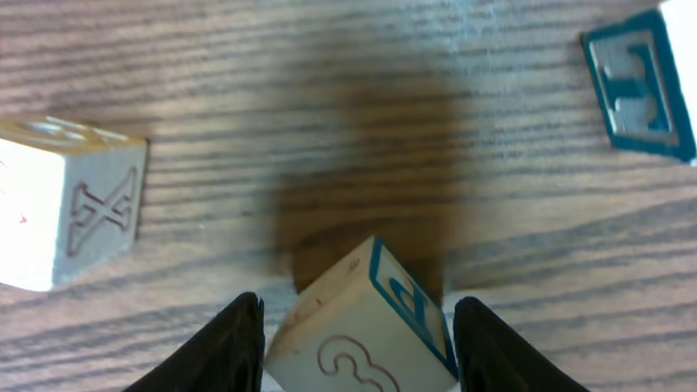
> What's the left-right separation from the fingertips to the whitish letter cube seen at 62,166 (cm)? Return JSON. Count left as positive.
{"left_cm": 6.1}
